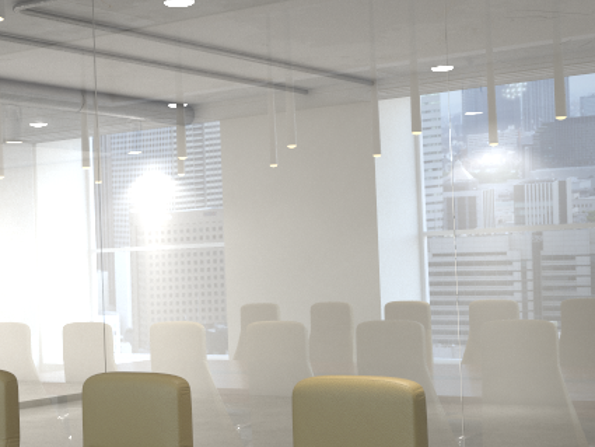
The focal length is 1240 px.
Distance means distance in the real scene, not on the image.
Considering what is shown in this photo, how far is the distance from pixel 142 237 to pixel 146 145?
0.48 m

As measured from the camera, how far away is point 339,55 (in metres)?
5.78

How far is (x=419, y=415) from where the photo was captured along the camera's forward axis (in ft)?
12.2

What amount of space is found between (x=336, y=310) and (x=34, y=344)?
1921 mm

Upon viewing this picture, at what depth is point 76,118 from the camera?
260 inches

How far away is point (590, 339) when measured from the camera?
5.17m

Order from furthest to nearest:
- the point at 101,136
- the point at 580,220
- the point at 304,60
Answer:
the point at 101,136, the point at 304,60, the point at 580,220

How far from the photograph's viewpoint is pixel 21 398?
680 cm

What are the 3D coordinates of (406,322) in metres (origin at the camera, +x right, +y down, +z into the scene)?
(0.48, 0.44, 5.59)

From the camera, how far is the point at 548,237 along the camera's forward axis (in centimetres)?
526

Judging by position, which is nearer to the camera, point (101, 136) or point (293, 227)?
point (293, 227)

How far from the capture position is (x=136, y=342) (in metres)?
6.38

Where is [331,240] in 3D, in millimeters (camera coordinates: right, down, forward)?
(151, 78, 5794)

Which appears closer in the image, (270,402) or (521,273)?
(521,273)

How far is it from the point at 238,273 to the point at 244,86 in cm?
91

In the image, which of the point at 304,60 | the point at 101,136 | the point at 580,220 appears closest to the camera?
the point at 580,220

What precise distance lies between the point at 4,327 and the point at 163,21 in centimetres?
196

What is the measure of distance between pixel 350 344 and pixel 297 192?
752mm

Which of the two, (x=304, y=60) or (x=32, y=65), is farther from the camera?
(x=32, y=65)

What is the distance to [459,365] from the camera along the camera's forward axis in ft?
17.9

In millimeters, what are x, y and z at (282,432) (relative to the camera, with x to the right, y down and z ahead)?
(-75, 991, 5921)

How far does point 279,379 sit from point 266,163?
3.38 feet

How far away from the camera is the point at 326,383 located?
3837 mm
